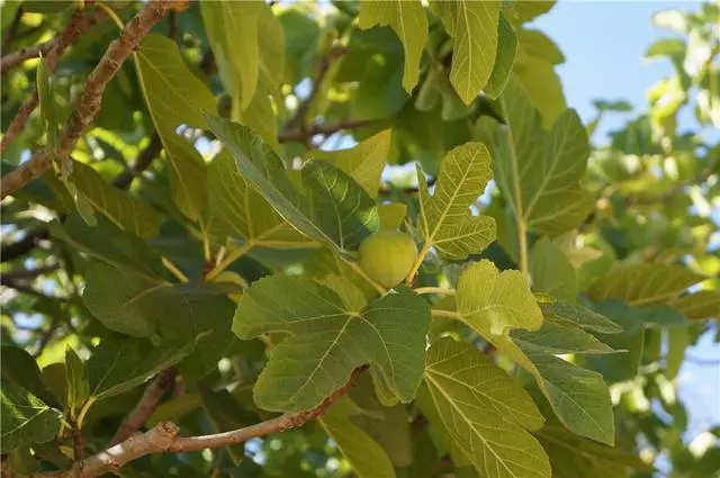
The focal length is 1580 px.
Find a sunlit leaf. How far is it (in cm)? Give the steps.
Location: (330, 340)
Edge pixels: (233, 331), (424, 342)
Size in pixels = sqrt((424 - 233)^2 + (342 - 331)^2) = 191 px
Actual size: about 12.0 cm
Depth = focal length * actual size / size in pixels = 1580 * 12.0 / 191 = 99.3 cm
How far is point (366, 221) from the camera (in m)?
1.06
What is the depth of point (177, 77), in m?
1.20
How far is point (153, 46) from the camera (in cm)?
119.2
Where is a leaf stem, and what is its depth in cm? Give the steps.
Location: (522, 247)
Edge pixels: (521, 221), (527, 278)
Size in pixels = sqrt((527 - 521)^2 + (278 - 221)^2) = 57 px
Actual size: about 4.8 cm
Depth = focal length * actual size / size in pixels = 1580 * 4.8 / 57 = 133.1 cm
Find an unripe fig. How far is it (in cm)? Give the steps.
Location: (388, 256)
Edge pixels: (362, 269), (414, 243)
Size in pixels = sqrt((414 - 362)^2 + (269 - 243)^2) = 58 px
Actual size: about 3.8 cm
Depth = focal length * actual size / size in pixels = 1580 * 3.8 / 58 = 103.5 cm
